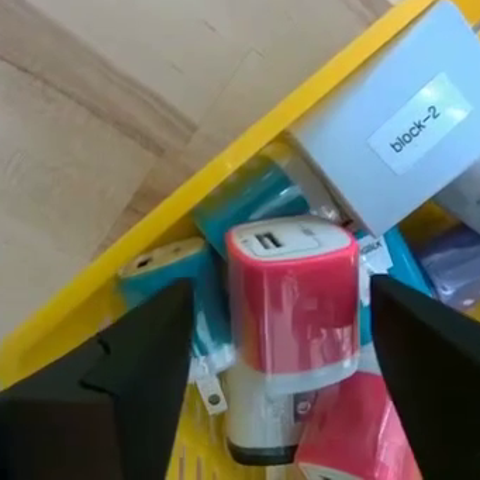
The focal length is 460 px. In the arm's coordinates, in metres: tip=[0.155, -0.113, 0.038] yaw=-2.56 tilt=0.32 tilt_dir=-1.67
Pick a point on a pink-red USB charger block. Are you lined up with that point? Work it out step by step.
Pink-red USB charger block: at (285, 297)
Where the gripper would land: (291, 300)
Gap right in the image ≈ -0.007 m
Gap up in the image ≈ 0.006 m
Image right, in the arm's axes = (cos(yaw), sin(yaw)) = (cos(-2.56), sin(-2.56)) = (-0.836, -0.549)
Image up, in the arm's axes = (-sin(yaw), cos(yaw)) = (0.549, -0.836)
Move = gap right × image right + gap up × image up = -0.007 × (-0.836, -0.549) + 0.006 × (0.549, -0.836) = (0.009, -0.001) m
Target = tip + move = (0.155, -0.113) + (0.009, -0.001) = (0.164, -0.114) m
Distance to move = √(0.009² + (-0.001)²) = 0.009 m
Lined up (within 0.02 m)? 0.009 < 0.02, so yes
